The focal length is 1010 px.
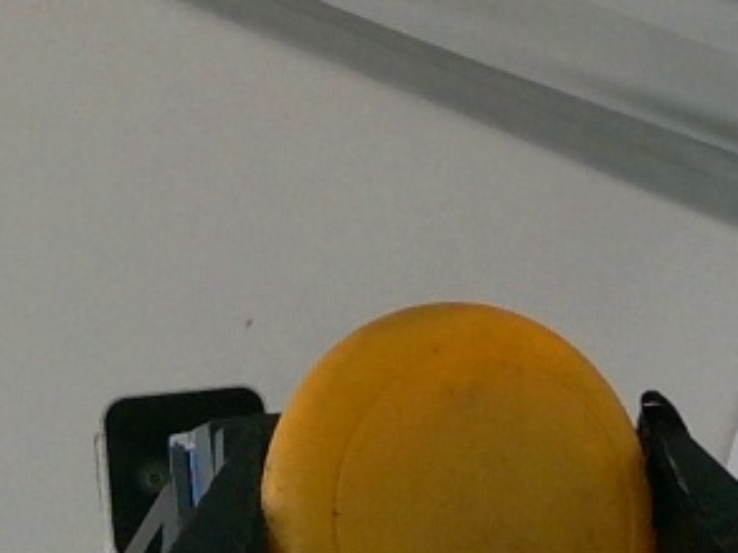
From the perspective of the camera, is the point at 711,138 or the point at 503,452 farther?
the point at 711,138

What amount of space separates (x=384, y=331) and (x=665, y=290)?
808mm

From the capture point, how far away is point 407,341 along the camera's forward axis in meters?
0.09

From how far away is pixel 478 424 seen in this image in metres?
0.09

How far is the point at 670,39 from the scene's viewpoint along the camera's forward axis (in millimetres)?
755

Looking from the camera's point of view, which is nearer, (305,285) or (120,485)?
(120,485)

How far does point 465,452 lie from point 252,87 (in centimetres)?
79.0

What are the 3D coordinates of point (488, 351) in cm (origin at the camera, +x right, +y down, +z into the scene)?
(1.1, 0.7, 9.1)

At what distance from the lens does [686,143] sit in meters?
0.88

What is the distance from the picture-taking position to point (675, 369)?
0.85 metres

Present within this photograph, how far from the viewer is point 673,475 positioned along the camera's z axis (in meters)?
0.09

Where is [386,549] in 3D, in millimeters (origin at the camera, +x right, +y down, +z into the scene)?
(1, 23, 86)

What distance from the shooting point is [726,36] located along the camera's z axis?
2.397 ft

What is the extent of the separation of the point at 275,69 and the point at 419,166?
14.9cm

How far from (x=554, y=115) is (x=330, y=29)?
0.21 m

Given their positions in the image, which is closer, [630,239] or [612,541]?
[612,541]

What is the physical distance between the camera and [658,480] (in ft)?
0.31

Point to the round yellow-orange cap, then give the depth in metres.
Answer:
(457, 521), 0.087 metres
